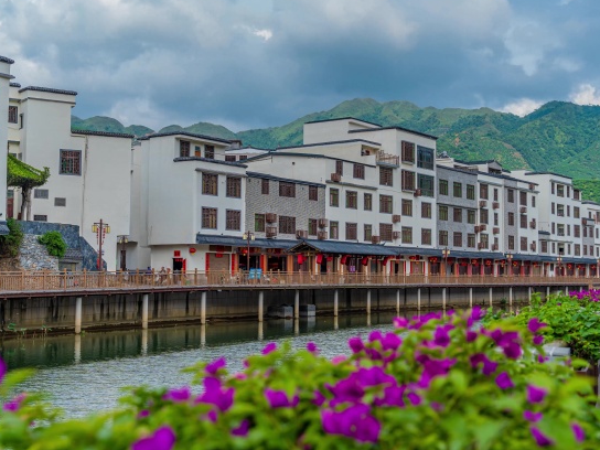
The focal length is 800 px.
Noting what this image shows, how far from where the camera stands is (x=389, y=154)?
237ft

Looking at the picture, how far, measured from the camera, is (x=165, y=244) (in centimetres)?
5650

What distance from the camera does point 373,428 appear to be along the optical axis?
11.7 feet

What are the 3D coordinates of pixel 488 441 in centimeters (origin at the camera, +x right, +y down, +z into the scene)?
(75, 87, 321)

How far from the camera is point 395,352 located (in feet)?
16.3

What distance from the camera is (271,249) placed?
61557mm

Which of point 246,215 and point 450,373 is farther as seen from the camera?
point 246,215

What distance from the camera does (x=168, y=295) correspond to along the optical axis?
158 feet

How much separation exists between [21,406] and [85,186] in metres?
49.9

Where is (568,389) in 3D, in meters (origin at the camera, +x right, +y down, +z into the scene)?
(1.32, 0.81, 3.91)

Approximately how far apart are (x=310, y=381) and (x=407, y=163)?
2772 inches

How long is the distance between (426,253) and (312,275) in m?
23.0

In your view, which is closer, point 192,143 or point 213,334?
point 213,334

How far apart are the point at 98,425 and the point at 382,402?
4.59ft

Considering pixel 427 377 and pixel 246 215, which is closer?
pixel 427 377

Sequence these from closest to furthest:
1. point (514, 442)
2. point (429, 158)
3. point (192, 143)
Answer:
1. point (514, 442)
2. point (192, 143)
3. point (429, 158)

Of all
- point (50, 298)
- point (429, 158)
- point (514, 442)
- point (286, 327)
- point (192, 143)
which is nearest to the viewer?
point (514, 442)

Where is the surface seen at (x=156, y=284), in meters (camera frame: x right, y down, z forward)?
(-8.24, 3.38, 45.97)

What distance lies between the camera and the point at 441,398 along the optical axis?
4.11 meters

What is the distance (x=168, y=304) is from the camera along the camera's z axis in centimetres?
4816

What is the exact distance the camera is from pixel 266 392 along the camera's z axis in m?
3.90

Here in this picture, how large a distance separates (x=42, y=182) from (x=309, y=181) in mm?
23090

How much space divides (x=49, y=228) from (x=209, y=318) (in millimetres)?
11190
